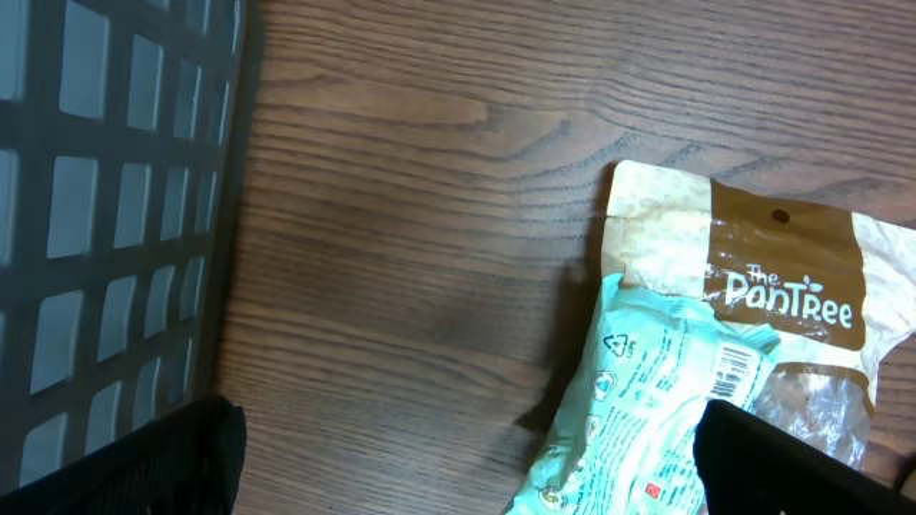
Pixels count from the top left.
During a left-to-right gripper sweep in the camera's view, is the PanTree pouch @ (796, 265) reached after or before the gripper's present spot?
after

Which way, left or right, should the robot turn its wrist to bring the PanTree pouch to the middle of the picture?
right

